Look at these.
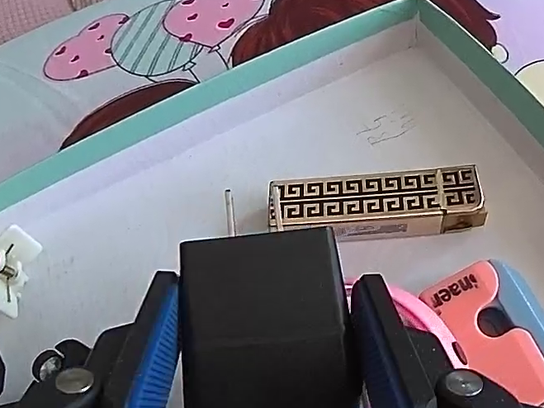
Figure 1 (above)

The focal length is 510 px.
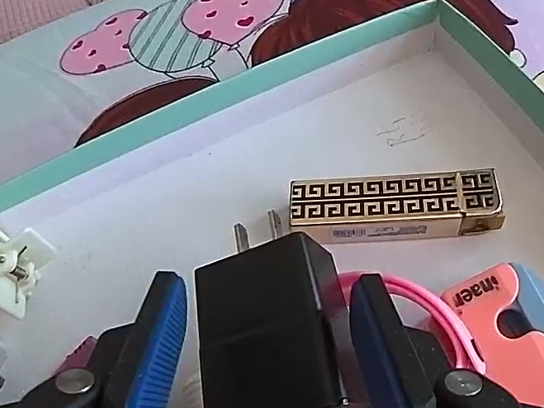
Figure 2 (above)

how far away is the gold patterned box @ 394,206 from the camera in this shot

About 18.3 cm

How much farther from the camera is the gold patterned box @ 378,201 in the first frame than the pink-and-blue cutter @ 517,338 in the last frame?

4.4 cm

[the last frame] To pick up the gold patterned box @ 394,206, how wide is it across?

About 2.4 cm

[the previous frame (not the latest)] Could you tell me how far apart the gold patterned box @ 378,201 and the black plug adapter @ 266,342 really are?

About 9.0 cm

